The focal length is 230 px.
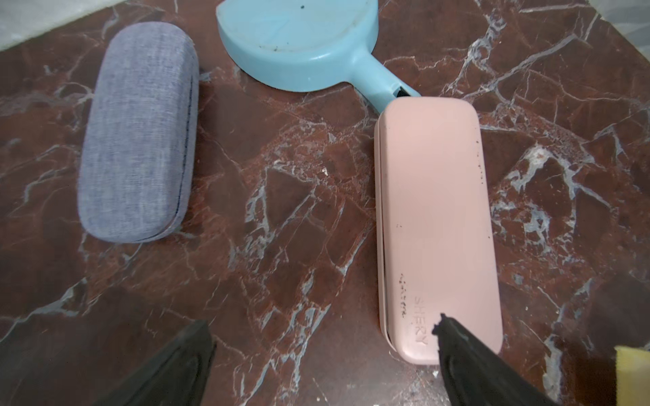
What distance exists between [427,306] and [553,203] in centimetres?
15.2

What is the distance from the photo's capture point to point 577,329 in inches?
6.66

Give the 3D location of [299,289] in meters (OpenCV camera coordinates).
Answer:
(-0.018, 0.060, 0.167)

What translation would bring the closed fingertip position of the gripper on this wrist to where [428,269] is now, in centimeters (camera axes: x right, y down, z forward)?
(6.5, -1.1, 4.7)

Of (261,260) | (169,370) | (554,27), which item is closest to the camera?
(169,370)

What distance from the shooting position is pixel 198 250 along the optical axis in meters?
0.17

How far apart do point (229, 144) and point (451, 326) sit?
0.19 meters

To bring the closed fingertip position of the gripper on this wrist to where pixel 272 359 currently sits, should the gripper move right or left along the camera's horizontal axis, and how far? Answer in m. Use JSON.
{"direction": "left", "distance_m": 0.036}

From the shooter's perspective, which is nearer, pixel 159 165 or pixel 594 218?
pixel 159 165

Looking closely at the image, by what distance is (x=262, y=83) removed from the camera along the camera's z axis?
0.673 feet

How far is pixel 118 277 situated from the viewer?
164 mm

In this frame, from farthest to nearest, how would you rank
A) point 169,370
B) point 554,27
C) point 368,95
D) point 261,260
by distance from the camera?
point 554,27, point 368,95, point 261,260, point 169,370

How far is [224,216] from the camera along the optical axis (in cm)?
17.7

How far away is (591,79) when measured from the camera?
22.4 centimetres

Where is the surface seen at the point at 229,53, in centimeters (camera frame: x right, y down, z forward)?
(-8.6, -12.6, 20.6)

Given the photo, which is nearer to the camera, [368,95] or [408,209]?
[408,209]

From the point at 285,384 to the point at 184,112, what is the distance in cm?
19.2

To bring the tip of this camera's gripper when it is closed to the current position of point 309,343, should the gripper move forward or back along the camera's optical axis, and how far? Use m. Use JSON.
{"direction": "forward", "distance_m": 0.064}

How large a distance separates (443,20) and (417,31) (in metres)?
0.03

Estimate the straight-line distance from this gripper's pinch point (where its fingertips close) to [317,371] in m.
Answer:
0.08

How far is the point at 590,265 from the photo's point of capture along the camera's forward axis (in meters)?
0.18

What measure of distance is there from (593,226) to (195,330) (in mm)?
291

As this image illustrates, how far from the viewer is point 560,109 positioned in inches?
8.42

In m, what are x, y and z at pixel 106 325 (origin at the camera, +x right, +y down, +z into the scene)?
(-0.150, 0.080, 0.157)

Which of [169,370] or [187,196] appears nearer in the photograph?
[169,370]

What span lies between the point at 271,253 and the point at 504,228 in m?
0.19

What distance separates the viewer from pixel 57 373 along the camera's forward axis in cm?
14.9
